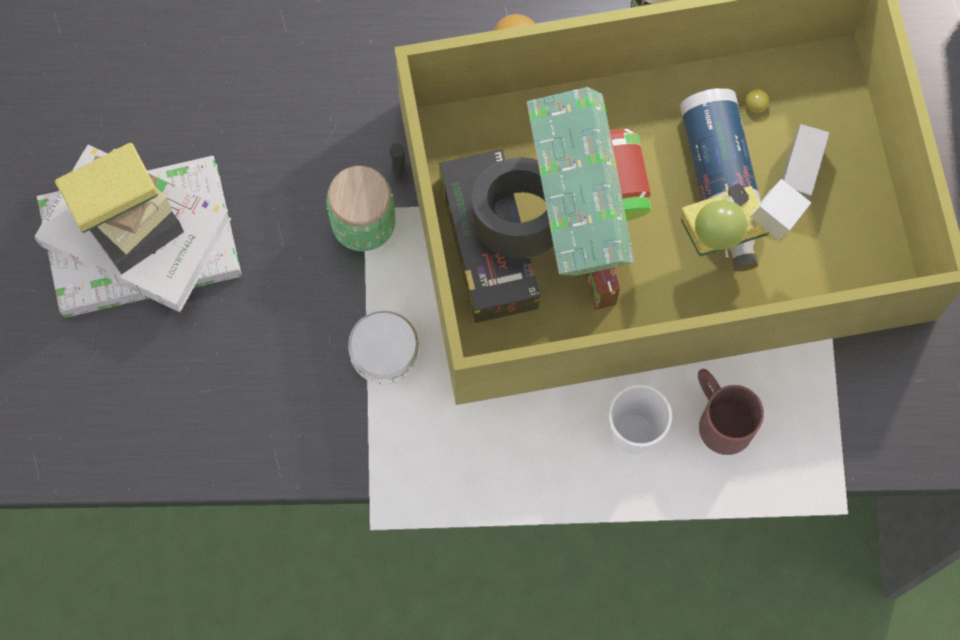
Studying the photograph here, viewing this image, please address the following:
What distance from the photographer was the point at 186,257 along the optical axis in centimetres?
231.6

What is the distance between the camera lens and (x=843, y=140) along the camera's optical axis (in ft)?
7.954

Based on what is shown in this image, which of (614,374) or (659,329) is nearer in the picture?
(659,329)

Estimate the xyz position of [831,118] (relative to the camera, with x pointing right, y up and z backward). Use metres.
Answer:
(0.444, 0.254, -2.433)

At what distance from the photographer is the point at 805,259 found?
2.381m

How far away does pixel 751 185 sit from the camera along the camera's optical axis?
234.3 centimetres

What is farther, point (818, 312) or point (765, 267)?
point (765, 267)

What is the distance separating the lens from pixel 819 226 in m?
2.393

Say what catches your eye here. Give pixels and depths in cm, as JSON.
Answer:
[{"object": "block", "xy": [780, 209], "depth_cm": 224.3}, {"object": "sponge", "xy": [106, 188], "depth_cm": 219.0}]

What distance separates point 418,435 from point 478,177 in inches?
12.53

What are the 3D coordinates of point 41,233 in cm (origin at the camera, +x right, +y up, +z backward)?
(-52.9, 10.4, -232.4)

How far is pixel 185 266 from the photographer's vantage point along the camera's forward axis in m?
2.313

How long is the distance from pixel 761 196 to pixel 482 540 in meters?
1.004

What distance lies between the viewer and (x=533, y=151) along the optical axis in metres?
2.419

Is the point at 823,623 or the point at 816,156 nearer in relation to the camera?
the point at 816,156

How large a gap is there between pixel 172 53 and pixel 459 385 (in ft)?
1.956

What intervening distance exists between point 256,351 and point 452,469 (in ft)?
0.921

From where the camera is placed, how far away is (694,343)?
88.68 inches
